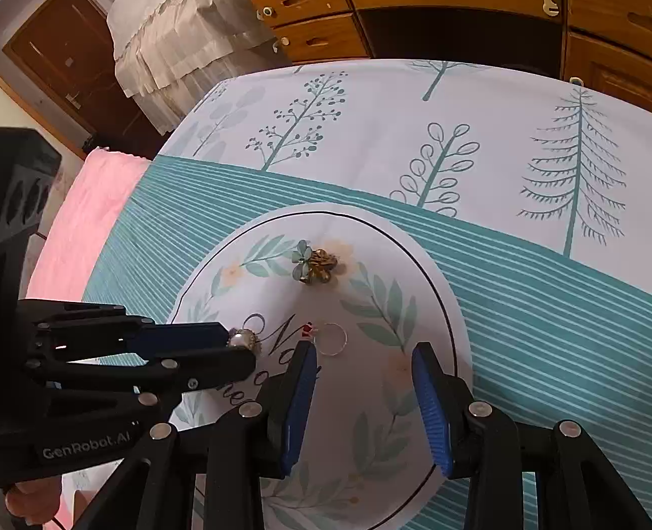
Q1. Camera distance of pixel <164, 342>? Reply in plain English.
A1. In camera coordinates, pixel <164, 342> has a depth of 14.5 centimetres.

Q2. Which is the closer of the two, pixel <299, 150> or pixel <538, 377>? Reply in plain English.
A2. Out of pixel <299, 150> and pixel <538, 377>, closest to the camera is pixel <538, 377>.

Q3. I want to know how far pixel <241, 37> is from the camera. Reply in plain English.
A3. Relative to the camera, pixel <241, 37> sits at a depth of 82.4 centimetres.

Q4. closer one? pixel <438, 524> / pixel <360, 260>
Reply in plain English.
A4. Checking pixel <438, 524> against pixel <360, 260>, the one with less depth is pixel <438, 524>.

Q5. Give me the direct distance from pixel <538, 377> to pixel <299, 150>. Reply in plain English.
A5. The real-world distance between pixel <538, 377> and pixel <299, 150> is approximately 21.0 centimetres.

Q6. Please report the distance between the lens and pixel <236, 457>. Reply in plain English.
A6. Measured from the camera, pixel <236, 457> is 6.2 centimetres away.

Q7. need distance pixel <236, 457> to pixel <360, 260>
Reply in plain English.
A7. Measured in 3D, the distance from pixel <236, 457> to pixel <360, 260> is 11.8 centimetres.

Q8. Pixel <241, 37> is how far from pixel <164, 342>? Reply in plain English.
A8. The 3D distance between pixel <164, 342> and pixel <241, 37> comes to 109.1 centimetres.

